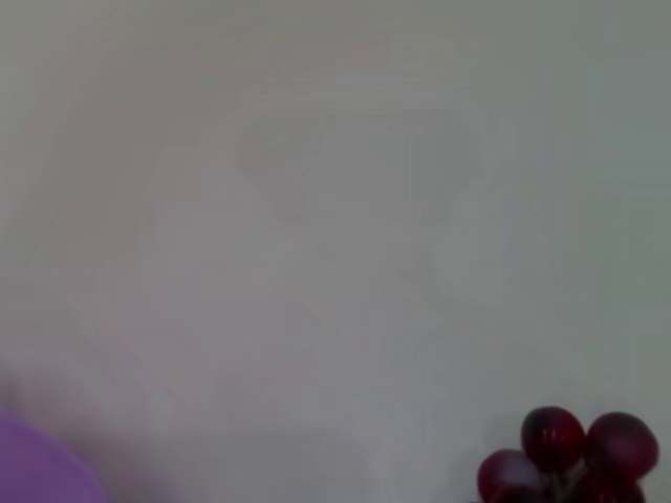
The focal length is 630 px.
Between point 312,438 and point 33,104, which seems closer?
point 312,438

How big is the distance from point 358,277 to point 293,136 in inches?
3.27

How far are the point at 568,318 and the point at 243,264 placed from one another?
0.444 ft

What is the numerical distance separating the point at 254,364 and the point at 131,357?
5.0 centimetres

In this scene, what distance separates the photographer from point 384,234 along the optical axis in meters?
0.276

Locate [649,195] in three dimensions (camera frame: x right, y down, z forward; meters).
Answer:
(0.133, -0.025, 0.278)

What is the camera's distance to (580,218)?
27.4 cm

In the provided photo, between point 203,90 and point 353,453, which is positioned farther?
point 203,90

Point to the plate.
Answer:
(42, 472)

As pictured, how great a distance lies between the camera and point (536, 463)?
0.199 meters

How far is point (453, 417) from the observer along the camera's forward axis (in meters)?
0.235

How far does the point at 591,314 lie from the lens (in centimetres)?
25.2

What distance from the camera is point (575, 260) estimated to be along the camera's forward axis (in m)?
0.264

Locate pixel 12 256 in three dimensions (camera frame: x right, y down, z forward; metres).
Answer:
(-0.146, 0.001, 0.283)

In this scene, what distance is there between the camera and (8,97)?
334mm

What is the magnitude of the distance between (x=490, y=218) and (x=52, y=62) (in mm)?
246

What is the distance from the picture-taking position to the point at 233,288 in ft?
0.882

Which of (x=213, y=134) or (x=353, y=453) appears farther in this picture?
(x=213, y=134)
